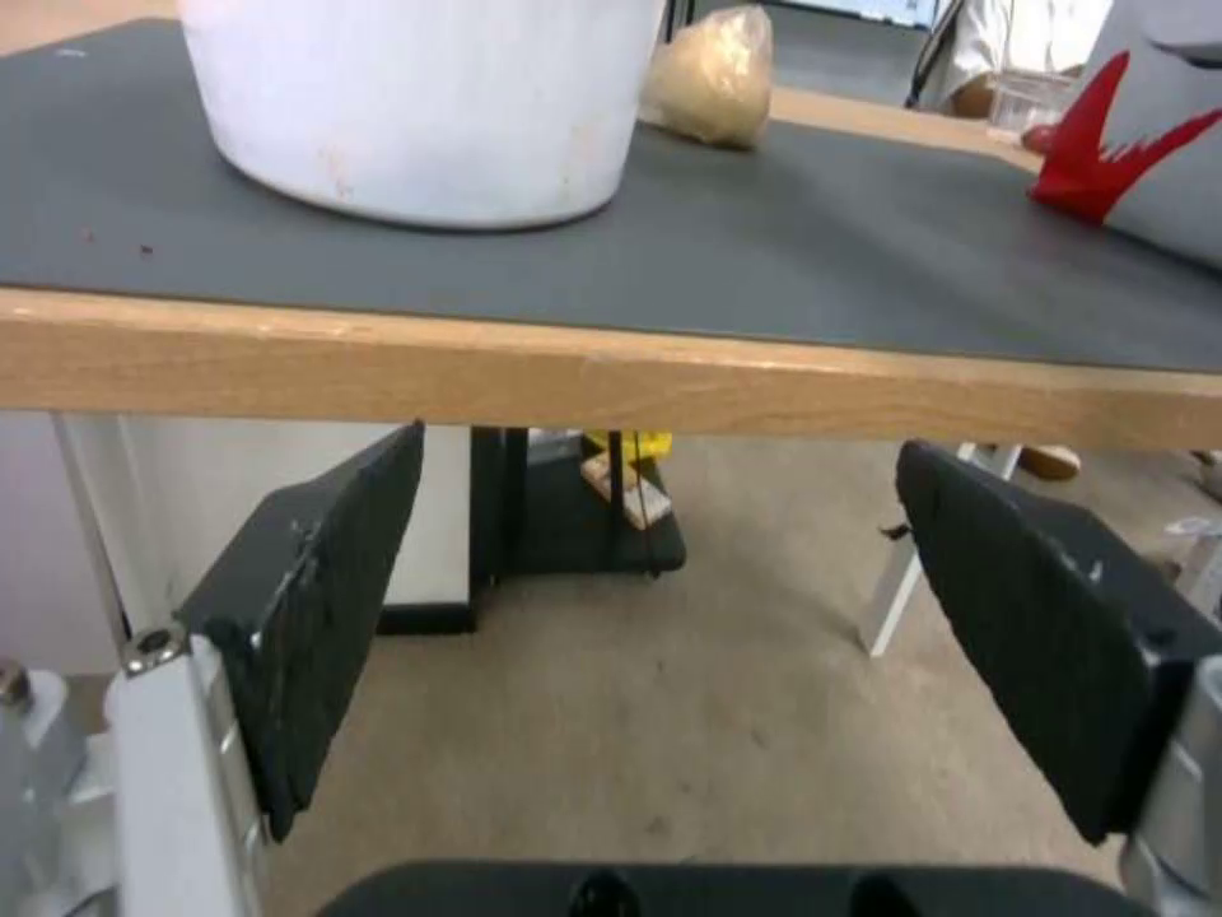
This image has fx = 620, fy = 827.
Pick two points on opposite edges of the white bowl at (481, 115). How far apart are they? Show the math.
True span ≈ 18.6 cm
Opposite edges: (206, 115), (637, 115)
Apparent span = 637 − 206 = 431 px
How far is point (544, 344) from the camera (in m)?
0.215
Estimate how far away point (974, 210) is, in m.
0.453
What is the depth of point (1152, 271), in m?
0.411
